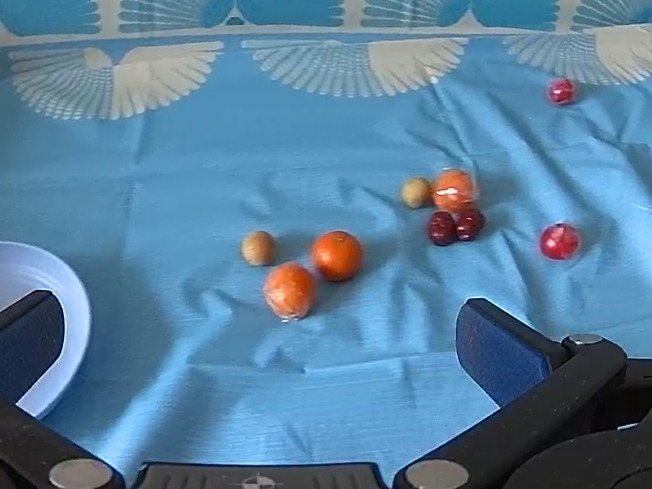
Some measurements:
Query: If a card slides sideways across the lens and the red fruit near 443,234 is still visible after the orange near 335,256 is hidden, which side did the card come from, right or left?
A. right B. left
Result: B.
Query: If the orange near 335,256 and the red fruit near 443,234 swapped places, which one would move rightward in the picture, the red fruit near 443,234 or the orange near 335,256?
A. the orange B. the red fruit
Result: A.
